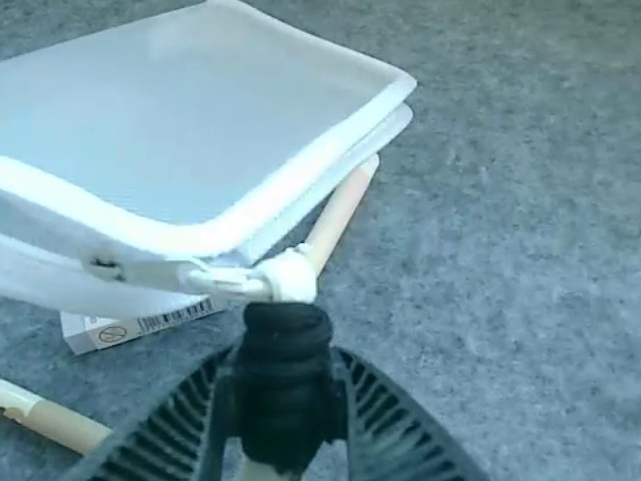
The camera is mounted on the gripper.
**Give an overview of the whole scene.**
A white, tray-like container with rounded edges sits at the upper left on a mottled blue-grey surface, with a small white box bearing a barcode partly beneath it. Pale, stick-like objects lie nearby, and a black gripper with ribbed sides comes in from the bottom. The right side of the surface is mostly empty.

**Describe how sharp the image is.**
Somewhat soft and blurry

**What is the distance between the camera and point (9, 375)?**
216 millimetres.

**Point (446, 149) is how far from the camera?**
287 millimetres.

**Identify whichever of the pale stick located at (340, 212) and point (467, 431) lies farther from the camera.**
The pale stick located at (340, 212).

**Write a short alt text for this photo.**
A dark gripper reaches toward a white, mesh-like container on a mottled grey surface.

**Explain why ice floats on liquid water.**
Ice floats because water expands as it freezes, making ice less dense than liquid water.

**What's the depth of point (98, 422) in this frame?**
202 millimetres.

